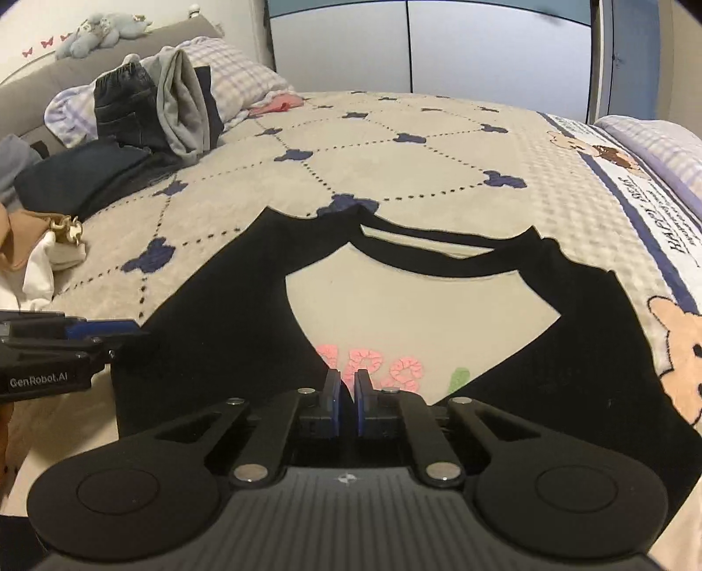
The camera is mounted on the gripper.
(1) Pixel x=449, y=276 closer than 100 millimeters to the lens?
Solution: Nope.
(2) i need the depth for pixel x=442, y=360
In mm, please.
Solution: 167 millimeters.
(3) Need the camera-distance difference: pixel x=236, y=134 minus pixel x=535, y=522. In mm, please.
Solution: 626 millimeters.
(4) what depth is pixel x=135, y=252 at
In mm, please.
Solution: 294 millimeters.
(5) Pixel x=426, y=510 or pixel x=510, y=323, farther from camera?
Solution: Pixel x=510, y=323.
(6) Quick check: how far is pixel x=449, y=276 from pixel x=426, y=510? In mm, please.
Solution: 181 millimeters.
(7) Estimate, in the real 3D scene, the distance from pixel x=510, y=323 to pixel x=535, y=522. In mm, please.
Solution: 159 millimeters.
